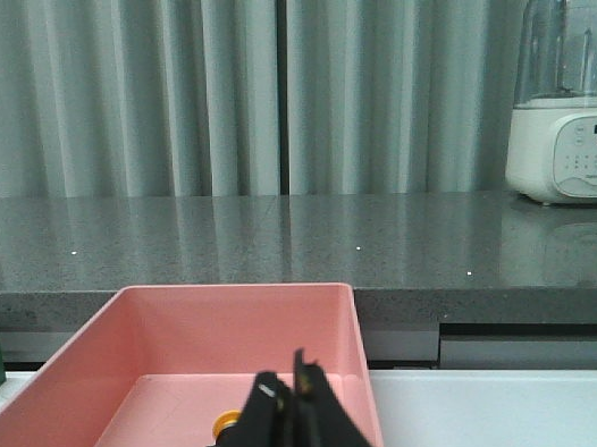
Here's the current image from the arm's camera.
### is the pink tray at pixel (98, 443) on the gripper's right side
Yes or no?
No

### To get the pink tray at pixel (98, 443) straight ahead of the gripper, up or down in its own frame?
down

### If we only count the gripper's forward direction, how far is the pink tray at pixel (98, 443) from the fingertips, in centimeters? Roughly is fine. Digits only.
30

